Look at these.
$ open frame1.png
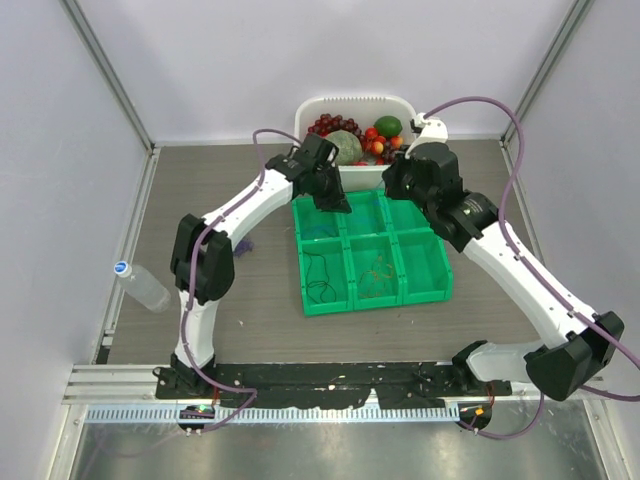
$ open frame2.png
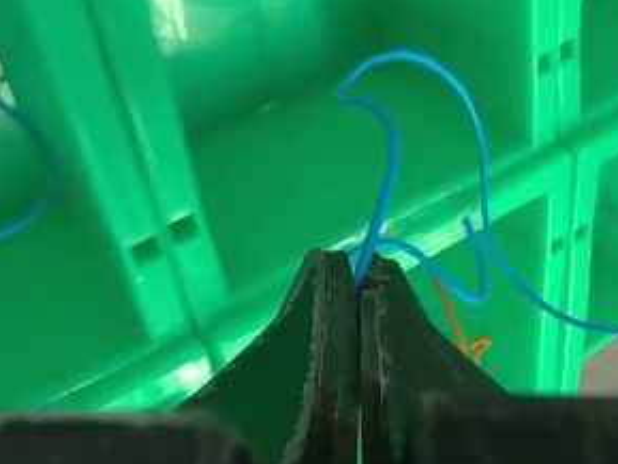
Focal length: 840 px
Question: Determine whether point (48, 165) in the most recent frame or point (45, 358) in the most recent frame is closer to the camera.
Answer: point (45, 358) in the most recent frame

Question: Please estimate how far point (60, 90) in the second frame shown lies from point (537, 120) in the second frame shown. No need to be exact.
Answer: approximately 14 centimetres

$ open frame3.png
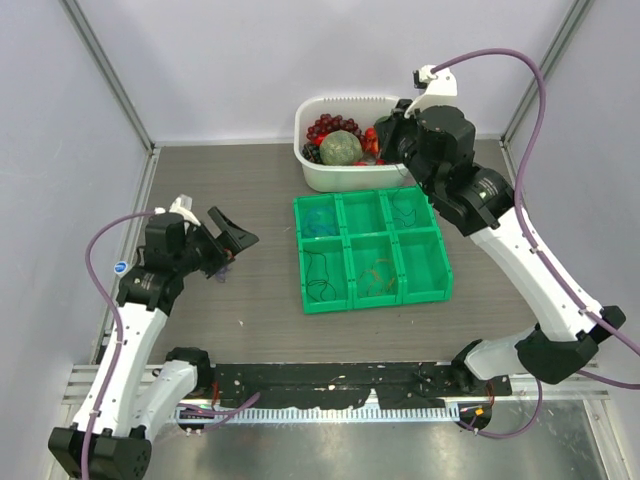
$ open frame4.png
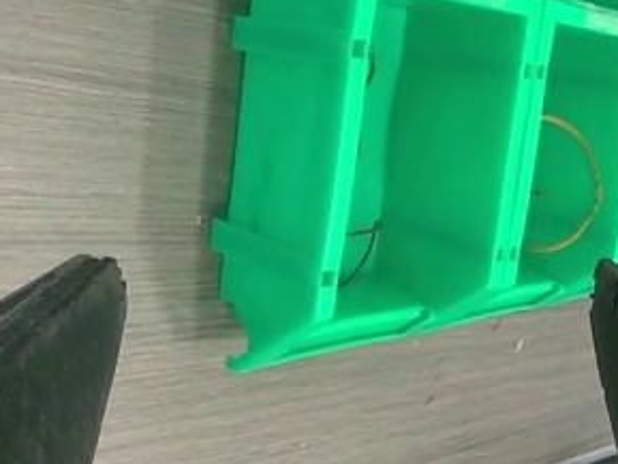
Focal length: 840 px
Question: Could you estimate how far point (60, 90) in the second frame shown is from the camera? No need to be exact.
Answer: approximately 16 centimetres

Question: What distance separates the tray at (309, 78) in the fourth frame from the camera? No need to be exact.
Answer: approximately 33 centimetres

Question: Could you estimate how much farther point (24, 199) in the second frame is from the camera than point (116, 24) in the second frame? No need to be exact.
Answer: approximately 9 centimetres

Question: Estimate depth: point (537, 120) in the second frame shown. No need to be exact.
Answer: approximately 24 centimetres

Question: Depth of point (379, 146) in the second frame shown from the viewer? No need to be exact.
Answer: approximately 25 centimetres

